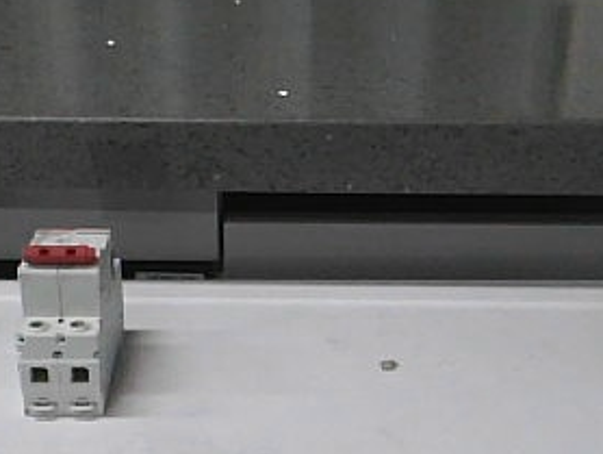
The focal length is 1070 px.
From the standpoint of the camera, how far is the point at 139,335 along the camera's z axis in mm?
535

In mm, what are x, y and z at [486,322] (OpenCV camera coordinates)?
(95, 49, 554)

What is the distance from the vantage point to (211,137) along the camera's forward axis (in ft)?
1.775

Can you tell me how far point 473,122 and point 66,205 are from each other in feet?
0.709

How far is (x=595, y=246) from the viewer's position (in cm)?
58.7

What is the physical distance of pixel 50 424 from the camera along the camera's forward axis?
0.462 metres

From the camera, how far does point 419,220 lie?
58.0cm

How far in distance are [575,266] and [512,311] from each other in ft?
0.175

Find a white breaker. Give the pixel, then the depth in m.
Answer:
(72, 337), 0.446 m

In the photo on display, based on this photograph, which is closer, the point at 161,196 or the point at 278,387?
the point at 278,387

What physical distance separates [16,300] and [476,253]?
25.1cm

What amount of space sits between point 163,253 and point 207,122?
3.28 inches

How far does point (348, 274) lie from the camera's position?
0.594 meters

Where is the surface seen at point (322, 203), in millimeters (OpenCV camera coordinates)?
(11, -13, 585)

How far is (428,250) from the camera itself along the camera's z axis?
1.926ft

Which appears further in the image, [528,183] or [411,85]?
[411,85]

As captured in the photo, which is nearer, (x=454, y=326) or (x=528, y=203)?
(x=454, y=326)

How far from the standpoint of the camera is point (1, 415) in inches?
18.35
